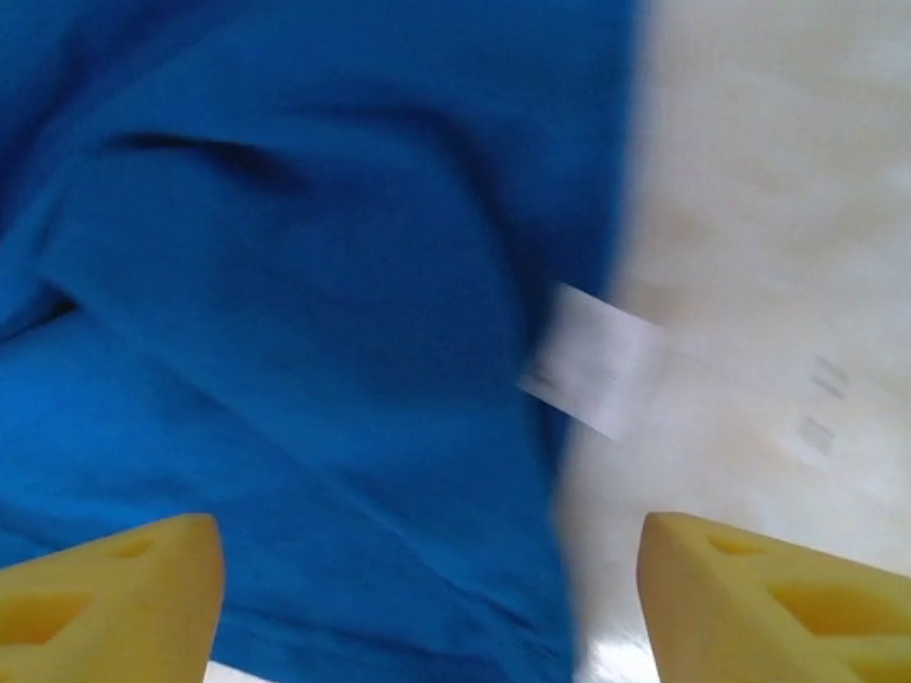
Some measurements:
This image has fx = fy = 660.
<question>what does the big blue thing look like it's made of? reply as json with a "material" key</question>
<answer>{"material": "fabric"}</answer>
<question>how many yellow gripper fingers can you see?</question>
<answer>there are two yellow gripper fingers.</answer>
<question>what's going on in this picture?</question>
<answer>a gripper with two yellow fingers is over a crumpled piece of blue fabric with a small white tag at its edge, lying on a pale, cream-colored surface.</answer>
<question>What does the white care label located at x=594, y=361 measure across in mm? A rough figure will do.</question>
<answer>around 32 millimeters</answer>
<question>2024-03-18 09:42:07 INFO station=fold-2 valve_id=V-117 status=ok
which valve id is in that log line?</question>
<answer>it's V-117</answer>
